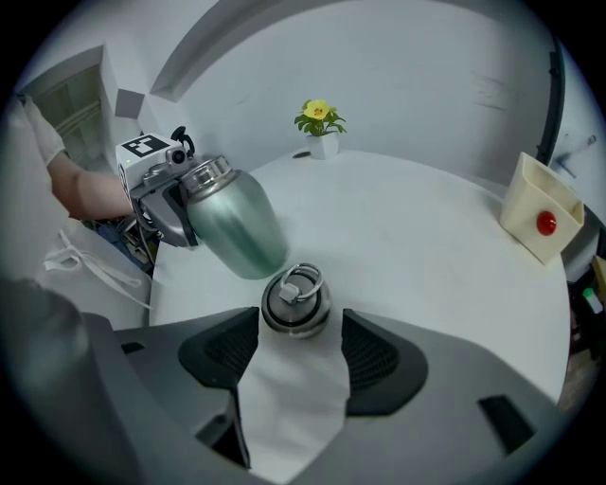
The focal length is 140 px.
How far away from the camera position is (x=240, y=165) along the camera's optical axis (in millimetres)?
839

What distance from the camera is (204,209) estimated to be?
91mm

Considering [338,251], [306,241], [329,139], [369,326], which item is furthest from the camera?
[329,139]

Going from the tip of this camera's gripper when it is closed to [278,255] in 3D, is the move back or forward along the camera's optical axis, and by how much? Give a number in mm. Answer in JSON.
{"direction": "forward", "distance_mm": 46}

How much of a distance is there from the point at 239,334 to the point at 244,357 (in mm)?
21

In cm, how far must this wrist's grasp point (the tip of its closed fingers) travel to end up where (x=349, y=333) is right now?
4.7

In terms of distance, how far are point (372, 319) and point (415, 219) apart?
165 millimetres

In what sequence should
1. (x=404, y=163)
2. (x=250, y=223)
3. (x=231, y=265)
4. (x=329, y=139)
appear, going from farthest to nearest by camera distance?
(x=329, y=139) > (x=404, y=163) > (x=231, y=265) > (x=250, y=223)

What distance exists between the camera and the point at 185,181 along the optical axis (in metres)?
0.083

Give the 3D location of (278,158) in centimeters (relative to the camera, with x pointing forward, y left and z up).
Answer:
(49.2, 9.5, 31.0)

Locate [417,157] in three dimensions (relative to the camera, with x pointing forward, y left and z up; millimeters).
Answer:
(461, -478, 352)

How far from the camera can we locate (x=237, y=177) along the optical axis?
0.328ft

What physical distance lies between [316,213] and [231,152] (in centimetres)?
91.5

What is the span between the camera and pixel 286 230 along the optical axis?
0.682 feet

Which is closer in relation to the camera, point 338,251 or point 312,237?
point 338,251

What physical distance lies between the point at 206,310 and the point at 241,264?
8.8cm

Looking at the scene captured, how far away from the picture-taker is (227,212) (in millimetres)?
97

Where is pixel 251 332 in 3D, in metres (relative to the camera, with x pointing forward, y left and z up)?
(0.077, 0.033, -0.058)

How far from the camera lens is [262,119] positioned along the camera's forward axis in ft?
1.877

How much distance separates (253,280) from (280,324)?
3.36 inches

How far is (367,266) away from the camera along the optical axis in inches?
5.57

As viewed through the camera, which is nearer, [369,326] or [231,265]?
[369,326]

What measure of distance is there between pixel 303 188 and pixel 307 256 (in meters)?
0.168

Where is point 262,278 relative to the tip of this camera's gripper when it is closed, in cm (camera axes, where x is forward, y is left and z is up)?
(5.0, 4.0, 1.0)

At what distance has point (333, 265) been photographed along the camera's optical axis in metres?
0.152

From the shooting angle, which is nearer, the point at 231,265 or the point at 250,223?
the point at 250,223

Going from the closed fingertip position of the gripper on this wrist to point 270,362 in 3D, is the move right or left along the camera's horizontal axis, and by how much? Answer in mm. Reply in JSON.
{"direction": "left", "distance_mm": 23}
